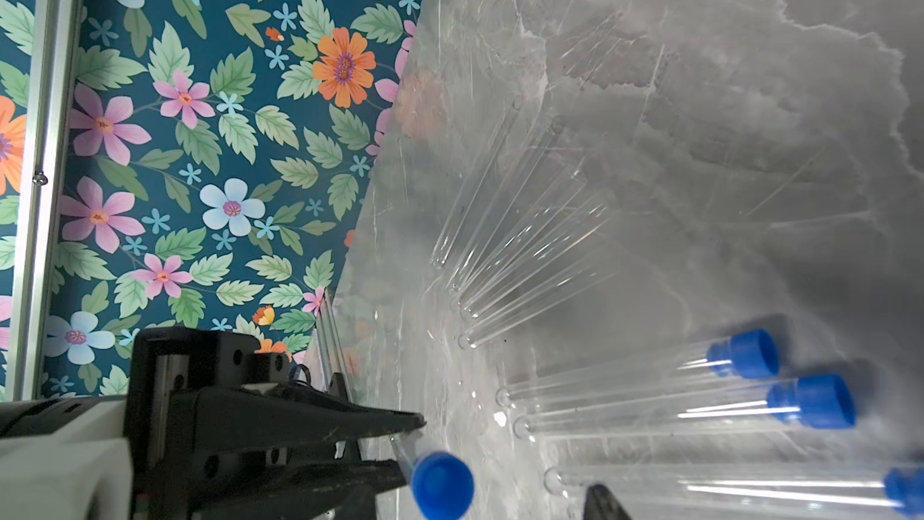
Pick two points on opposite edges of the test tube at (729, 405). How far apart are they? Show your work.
True span ≈ 14.3 cm
Endpoints: (532, 413), (853, 401)
Apparent span = √((853 − 532)² + (413 − 401)²) = 321 px
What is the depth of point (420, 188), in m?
0.449
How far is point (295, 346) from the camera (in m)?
0.779
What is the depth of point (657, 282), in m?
0.188
